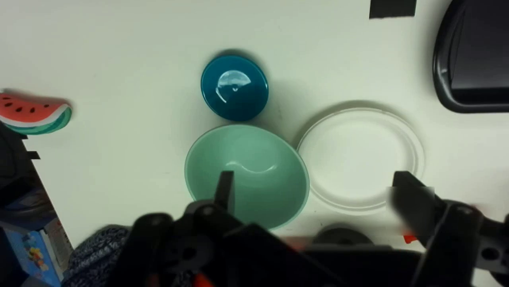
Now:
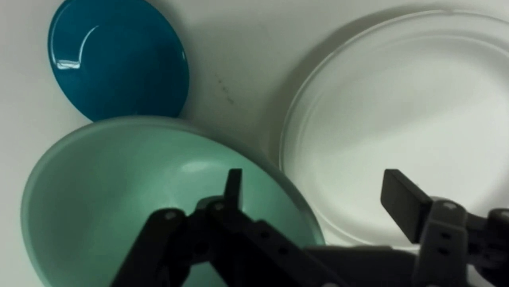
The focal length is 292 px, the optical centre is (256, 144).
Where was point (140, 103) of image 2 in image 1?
[238, 108]
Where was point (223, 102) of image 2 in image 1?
[277, 118]
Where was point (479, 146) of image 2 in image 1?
[386, 169]
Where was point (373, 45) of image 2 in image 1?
[351, 115]
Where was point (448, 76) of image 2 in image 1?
[379, 136]
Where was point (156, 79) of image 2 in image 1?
[249, 99]
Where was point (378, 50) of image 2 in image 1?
[353, 117]
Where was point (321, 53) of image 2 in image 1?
[329, 110]
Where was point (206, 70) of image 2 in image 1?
[274, 102]
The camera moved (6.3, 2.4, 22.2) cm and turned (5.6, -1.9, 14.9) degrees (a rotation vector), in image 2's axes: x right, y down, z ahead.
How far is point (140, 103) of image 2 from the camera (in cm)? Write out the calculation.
Match in image 1: (238, 108)
Lens distortion: small
Corrected for the turn = (238, 108) rotated by (-5.6, 1.9, -14.9) degrees = (243, 141)
Parallax in x = 243 - 140 = 103 px
Pixels from centre = 243 - 256 = -13 px
Depth = (focal length * move right - pixels from centre * move ahead) / parallax = (292 * 6.3 - (-13) * 22.2) / 103 = (1839.6 - (-288.6)) / 103 = 2128.2 / 103 = 20.7 cm
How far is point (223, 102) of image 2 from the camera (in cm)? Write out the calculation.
Match in image 1: (277, 118)
Lens distortion: small
Corrected for the turn = (277, 118) rotated by (-5.6, 1.9, -14.9) degrees = (283, 140)
Parallax in x = 283 - 223 = 60 px
Pixels from centre = 283 - 256 = 27 px
Depth = (focal length * move right - pixels from centre * move ahead) / parallax = (292 * 6.3 - 27 * 22.2) / 60 = (1839.6 - 599.4) / 60 = 1240.2 / 60 = 20.7 cm
